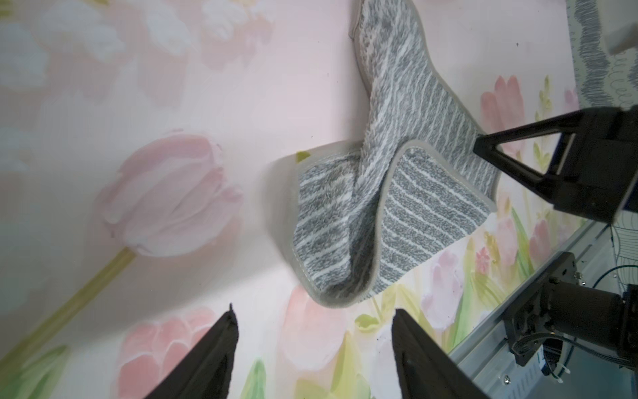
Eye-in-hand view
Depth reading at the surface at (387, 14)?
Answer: 7.8 in
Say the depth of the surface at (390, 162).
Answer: 7.8 in
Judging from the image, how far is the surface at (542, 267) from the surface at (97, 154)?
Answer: 20.2 in
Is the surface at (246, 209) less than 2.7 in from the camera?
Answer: No
